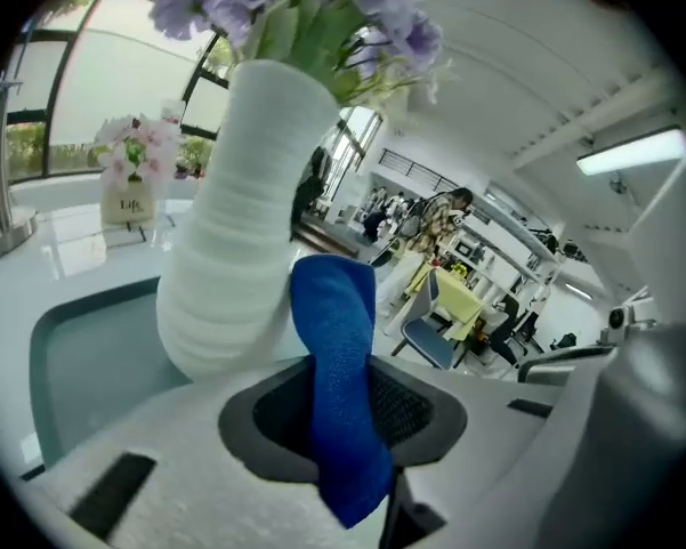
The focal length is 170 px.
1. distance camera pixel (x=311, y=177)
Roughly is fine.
Maybe 98in.
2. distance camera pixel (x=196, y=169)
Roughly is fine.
Maybe 74in.
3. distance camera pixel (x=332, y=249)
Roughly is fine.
Maybe 111in.
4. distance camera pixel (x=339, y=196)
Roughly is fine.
Maybe 133in.
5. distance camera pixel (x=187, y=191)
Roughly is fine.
Maybe 70in.
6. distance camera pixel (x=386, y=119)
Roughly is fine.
Maybe 218in.
